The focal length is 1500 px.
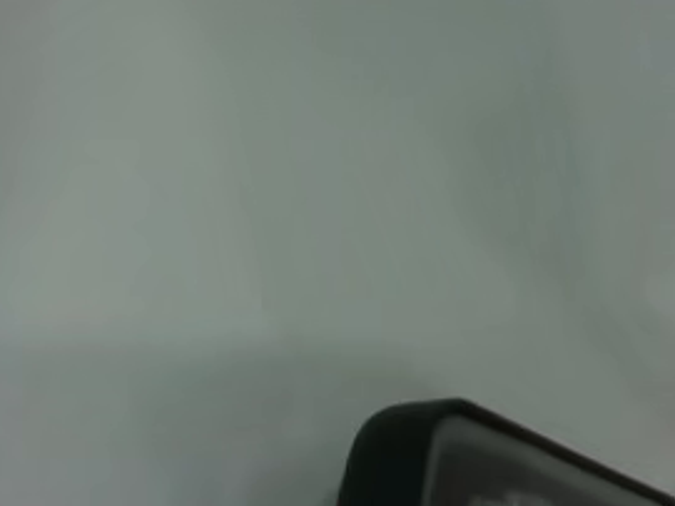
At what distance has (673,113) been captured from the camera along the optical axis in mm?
255

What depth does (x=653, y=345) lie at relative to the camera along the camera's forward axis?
24.2cm

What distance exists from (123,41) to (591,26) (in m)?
0.087

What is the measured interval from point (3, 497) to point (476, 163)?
0.089m

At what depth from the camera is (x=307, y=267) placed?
0.207m

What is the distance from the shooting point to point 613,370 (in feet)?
0.773

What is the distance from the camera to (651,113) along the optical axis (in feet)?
0.826

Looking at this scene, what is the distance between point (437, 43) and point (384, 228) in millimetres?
32

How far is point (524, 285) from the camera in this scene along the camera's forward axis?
0.749ft

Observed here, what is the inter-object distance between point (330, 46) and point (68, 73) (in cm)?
4.2

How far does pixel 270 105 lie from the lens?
208mm

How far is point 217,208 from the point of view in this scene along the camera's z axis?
0.200 metres

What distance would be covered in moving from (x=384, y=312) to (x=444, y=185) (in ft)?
0.076

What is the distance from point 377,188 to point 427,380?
0.093 feet

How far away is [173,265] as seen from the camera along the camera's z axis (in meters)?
0.194

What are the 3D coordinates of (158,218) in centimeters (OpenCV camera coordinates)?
(-2.3, -0.5, 19.4)

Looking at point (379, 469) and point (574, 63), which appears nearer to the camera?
point (379, 469)

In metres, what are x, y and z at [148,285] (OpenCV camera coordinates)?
(-0.024, 0.004, 0.192)

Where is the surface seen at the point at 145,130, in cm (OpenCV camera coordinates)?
(-2.5, -1.6, 19.6)
